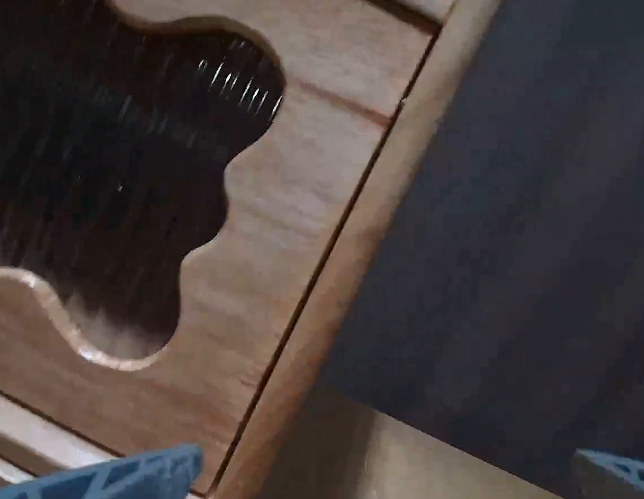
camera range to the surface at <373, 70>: 18.5cm
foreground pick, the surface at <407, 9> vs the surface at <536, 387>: The surface at <407, 9>
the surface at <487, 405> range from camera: 118.0cm
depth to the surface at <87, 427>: 20.5cm
